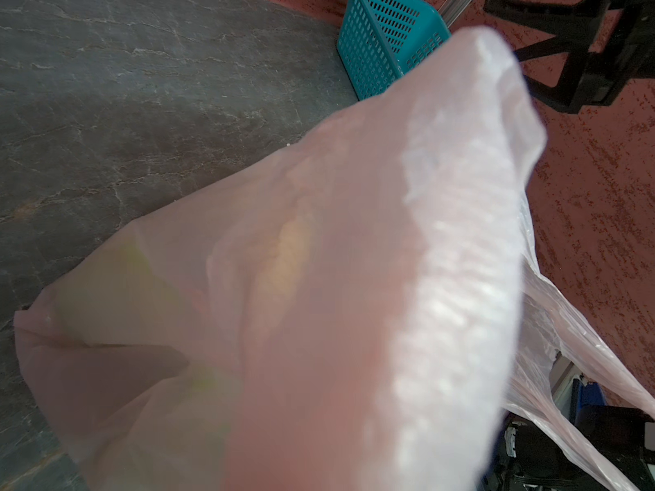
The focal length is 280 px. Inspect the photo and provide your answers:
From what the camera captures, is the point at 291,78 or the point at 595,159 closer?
the point at 291,78

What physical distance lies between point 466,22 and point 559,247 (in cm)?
52.1

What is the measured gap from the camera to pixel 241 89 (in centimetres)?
37.4

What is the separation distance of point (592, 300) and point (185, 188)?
740mm

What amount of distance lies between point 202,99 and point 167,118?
56 millimetres

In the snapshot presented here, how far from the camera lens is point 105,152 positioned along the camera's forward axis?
0.26m

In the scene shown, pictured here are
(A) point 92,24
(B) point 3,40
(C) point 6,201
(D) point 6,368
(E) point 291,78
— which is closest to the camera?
(D) point 6,368

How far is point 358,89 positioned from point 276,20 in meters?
0.18

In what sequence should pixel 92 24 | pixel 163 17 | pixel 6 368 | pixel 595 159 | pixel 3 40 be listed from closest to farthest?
pixel 6 368, pixel 3 40, pixel 92 24, pixel 163 17, pixel 595 159

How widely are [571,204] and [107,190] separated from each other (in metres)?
0.75

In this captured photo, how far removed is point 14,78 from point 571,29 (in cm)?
44.4

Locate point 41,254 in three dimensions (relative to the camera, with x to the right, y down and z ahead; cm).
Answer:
(-22.5, 0.7, 21.0)

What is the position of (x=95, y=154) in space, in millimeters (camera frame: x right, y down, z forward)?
(-219, -80, 253)

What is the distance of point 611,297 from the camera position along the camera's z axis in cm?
53.4

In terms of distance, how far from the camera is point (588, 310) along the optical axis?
56.4cm

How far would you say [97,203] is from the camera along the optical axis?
241mm

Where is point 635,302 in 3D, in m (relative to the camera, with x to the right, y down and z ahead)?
(0.551, 0.095, 0.510)

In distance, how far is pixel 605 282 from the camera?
0.54m

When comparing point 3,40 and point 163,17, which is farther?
point 163,17

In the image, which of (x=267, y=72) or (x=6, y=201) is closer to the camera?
(x=6, y=201)

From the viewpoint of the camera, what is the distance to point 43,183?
0.740 feet

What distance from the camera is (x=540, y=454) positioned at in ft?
1.08

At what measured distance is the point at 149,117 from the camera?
0.960 feet
